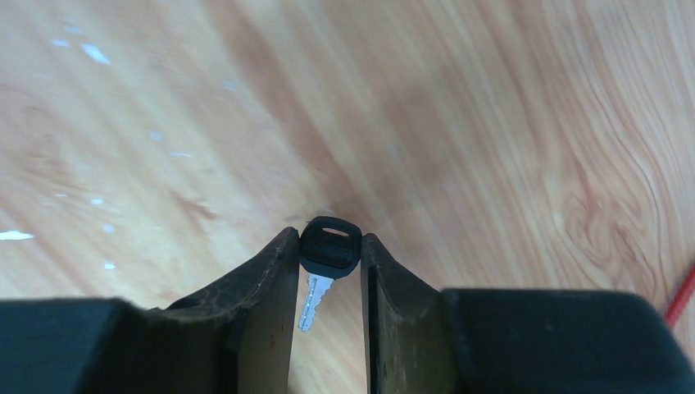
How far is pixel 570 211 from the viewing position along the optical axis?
16.6cm

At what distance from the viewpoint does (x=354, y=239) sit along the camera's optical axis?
143 millimetres

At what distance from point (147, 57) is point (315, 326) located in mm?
150

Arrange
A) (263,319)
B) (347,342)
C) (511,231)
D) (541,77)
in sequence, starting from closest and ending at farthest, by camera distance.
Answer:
1. (263,319)
2. (541,77)
3. (511,231)
4. (347,342)

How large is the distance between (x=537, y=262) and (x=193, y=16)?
7.52 inches

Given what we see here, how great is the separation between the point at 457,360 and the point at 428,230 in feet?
0.466

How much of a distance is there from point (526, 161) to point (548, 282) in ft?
0.224

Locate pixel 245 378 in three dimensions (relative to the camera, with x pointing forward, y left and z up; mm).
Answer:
(67, 19, -35)

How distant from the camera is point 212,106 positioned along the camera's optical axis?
0.487 ft

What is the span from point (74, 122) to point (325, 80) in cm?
11.0

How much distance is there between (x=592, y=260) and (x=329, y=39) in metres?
0.165

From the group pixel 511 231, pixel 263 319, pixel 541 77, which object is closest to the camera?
pixel 263 319

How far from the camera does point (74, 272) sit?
0.581ft

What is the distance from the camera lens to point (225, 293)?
82mm

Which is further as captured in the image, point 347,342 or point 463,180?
point 347,342

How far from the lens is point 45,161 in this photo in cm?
15.7

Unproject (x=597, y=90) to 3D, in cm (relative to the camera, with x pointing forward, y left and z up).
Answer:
(14.6, -10.7, 4.4)

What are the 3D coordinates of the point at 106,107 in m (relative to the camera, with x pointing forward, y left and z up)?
(0.148, 0.101, 0.037)

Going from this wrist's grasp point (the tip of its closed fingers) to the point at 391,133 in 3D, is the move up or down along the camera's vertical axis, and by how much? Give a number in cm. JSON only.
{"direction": "up", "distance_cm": 4.5}

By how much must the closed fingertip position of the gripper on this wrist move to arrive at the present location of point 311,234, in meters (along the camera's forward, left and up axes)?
(-0.007, 0.007, 0.002)

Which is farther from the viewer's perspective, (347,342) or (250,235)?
(347,342)

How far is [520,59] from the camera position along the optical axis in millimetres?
142

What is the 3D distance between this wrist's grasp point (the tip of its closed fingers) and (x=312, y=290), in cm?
2.9

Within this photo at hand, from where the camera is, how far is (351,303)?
0.604 feet

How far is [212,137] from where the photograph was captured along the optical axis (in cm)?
15.3

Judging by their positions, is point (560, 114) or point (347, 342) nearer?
point (560, 114)

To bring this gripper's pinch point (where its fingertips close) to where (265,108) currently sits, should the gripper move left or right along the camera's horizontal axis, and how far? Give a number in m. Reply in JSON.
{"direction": "left", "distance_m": 0.027}
